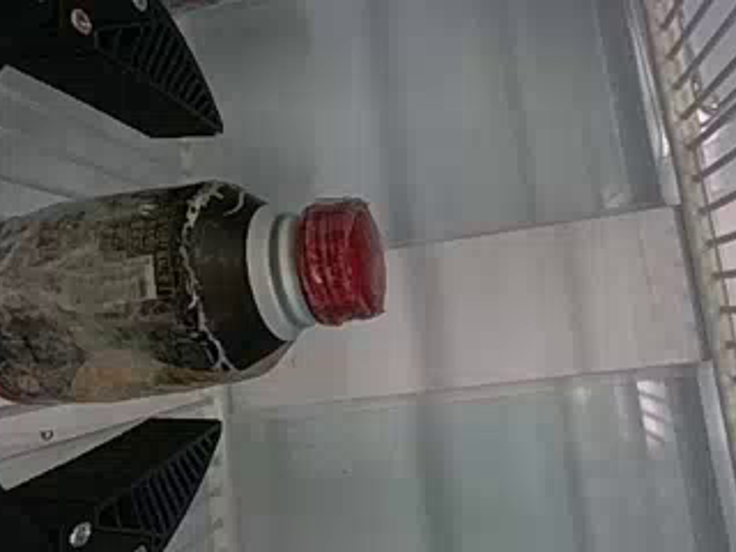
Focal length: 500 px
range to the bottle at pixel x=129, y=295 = 14.3 centimetres
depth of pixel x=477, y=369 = 27.0 centimetres
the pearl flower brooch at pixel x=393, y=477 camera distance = Not visible
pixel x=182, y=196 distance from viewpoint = 15.0 centimetres
